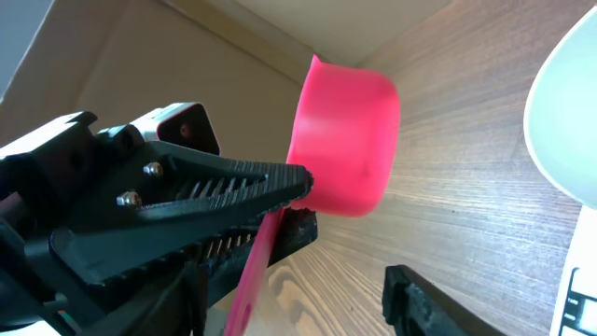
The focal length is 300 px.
After flipping this image so left swaps with right, is the bowl at (569,121) on the left or right?
left
If a marble started at the bowl at (569,121) and rolled straight toward the left edge of the photo, would it cross the photo's centre line?
yes
